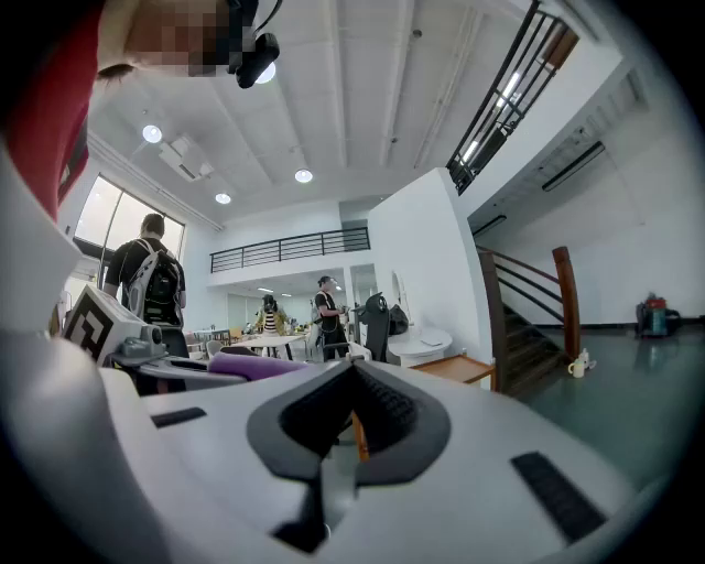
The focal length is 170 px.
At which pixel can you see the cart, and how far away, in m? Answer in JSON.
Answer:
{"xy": [456, 370], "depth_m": 0.651}

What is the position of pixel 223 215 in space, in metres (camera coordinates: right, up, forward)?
(-5.014, 2.483, 5.162)

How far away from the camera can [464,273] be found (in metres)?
0.997

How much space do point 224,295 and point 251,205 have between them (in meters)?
3.586

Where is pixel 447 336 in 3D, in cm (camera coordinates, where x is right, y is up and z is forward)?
(63.3, -38.2, 101.5)

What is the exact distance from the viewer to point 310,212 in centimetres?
532.6

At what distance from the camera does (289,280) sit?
5.349m

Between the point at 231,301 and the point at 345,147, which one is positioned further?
the point at 231,301

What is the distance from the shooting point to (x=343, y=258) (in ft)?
15.850

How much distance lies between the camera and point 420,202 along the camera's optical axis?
1466mm

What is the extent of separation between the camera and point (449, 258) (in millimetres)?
1145

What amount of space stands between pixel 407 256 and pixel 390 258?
33.18 inches

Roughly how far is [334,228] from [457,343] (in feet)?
15.872

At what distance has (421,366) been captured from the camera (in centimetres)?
80.4

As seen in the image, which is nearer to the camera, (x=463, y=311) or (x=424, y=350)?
(x=424, y=350)

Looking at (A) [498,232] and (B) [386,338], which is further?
(A) [498,232]

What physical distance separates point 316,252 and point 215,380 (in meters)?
5.054

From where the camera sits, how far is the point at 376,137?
3989mm
